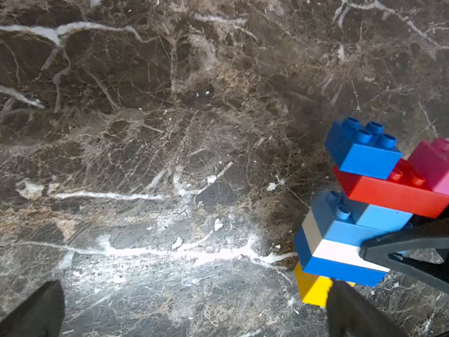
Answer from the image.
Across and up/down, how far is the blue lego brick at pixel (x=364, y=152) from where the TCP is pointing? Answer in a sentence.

Before approaching the blue lego brick at pixel (x=364, y=152), the arm must first move 10.4 centimeters to the right and 1.2 centimeters up.

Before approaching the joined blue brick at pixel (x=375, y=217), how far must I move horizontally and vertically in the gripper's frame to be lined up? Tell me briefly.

You'd move 12.6 centimeters to the right and 3.6 centimeters down.

